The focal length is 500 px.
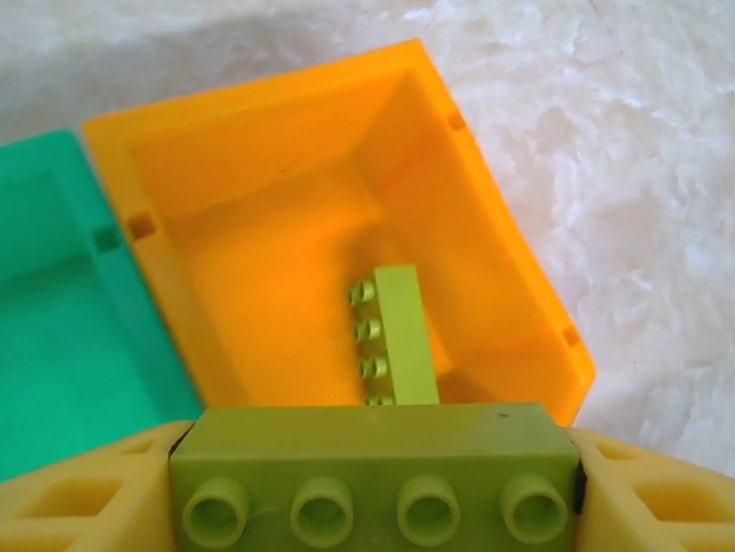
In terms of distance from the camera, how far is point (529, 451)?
0.245 ft

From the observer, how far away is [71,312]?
7.79 inches

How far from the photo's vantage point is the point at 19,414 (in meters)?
0.186

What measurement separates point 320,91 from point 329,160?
2.78 inches

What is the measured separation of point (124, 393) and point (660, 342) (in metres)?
0.284

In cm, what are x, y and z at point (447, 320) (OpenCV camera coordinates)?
(3.7, 2.1, 23.3)

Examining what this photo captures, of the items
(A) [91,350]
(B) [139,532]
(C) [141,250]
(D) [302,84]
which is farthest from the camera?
(A) [91,350]

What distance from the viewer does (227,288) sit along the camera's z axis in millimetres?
218

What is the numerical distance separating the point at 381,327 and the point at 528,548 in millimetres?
132

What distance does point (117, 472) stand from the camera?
0.072 meters

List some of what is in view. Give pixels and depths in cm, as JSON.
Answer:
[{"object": "lime green brick", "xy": [378, 465], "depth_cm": 7.4}, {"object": "green bin", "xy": [39, 294], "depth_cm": 19.6}]

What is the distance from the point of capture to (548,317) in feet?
0.586

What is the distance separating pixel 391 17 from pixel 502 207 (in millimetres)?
154

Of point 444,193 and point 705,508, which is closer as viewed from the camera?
point 705,508

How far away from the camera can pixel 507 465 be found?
0.243ft

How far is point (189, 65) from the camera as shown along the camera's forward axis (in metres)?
0.235

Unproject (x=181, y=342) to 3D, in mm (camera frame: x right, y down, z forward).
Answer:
(-51, 18, 137)

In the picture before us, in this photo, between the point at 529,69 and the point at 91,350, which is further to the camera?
the point at 529,69
